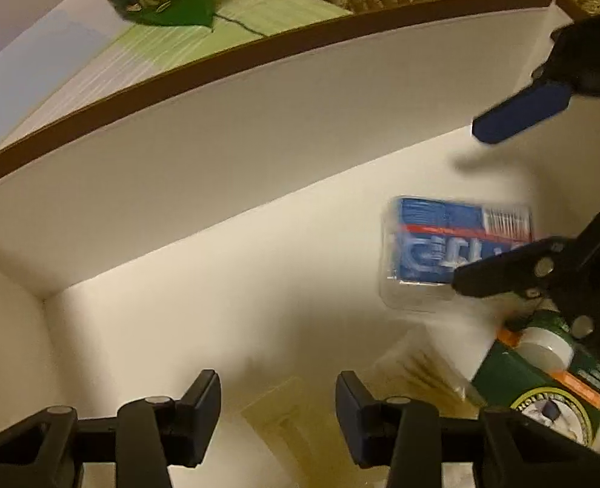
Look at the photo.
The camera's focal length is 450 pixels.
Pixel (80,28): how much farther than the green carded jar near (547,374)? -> 130mm.
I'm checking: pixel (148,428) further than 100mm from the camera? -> No.
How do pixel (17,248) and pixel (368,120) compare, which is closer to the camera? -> Pixel (17,248).
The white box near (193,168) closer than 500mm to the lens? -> Yes.
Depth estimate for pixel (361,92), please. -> 218mm.
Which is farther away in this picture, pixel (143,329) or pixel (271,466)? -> Pixel (143,329).
